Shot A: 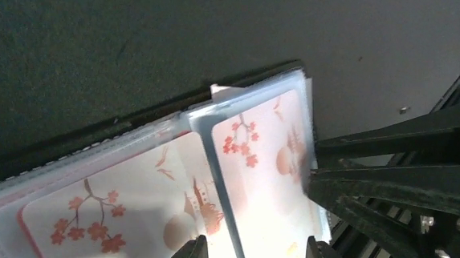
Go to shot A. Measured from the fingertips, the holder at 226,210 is 2.7 cm away.
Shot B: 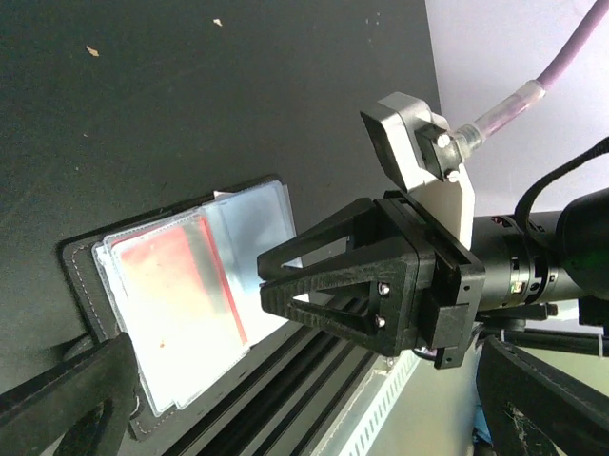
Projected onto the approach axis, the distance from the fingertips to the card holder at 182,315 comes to 8.6 cm.
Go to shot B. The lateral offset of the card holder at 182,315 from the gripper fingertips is 6.7 cm left.
